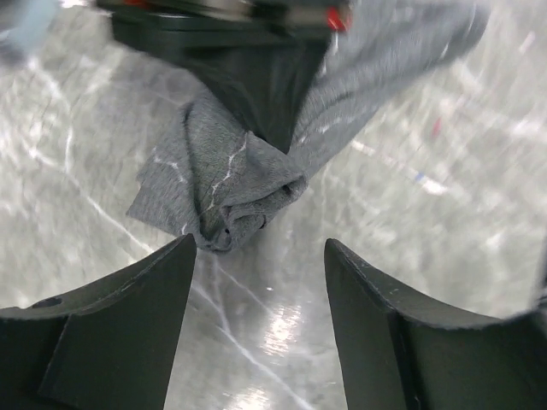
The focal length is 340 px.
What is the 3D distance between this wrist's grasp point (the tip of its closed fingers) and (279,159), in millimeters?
59

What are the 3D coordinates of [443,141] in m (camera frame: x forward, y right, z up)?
(0.272, 0.140, 0.054)

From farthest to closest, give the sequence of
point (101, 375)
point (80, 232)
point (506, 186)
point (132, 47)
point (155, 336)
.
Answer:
1. point (506, 186)
2. point (80, 232)
3. point (132, 47)
4. point (155, 336)
5. point (101, 375)

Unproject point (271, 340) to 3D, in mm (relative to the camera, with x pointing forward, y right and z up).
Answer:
(222, -1, -89)

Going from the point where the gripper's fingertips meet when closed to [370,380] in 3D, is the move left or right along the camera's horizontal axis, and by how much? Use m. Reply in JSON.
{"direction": "right", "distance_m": 0.030}

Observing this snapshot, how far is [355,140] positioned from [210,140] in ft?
0.363

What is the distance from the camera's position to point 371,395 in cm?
8.2

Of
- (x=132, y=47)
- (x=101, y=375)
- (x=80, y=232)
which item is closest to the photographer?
(x=101, y=375)

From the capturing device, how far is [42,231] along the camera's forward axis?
206 mm

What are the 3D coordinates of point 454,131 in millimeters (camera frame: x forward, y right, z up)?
(275, 151, 62)

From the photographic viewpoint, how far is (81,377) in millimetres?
66

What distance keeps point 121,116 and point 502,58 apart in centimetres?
32.6

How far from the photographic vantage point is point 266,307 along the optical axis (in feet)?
0.737

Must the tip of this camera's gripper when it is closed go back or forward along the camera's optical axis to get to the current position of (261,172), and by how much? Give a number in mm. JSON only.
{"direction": "forward", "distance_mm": 41}

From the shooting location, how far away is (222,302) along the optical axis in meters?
0.220

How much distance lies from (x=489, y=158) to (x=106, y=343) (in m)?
0.308

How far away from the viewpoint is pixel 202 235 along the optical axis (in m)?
0.207

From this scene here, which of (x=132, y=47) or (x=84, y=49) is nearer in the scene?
(x=132, y=47)

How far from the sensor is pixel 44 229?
0.676 ft

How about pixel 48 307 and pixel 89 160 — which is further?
pixel 89 160

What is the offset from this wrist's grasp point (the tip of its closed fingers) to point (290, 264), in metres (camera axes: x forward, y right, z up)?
(0.083, 0.018, -0.022)

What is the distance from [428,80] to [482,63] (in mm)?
60

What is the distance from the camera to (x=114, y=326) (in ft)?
0.254

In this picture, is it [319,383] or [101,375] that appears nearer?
[101,375]

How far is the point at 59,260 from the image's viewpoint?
0.205 metres

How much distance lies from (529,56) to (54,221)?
0.412 m

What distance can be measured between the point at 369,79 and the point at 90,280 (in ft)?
0.719
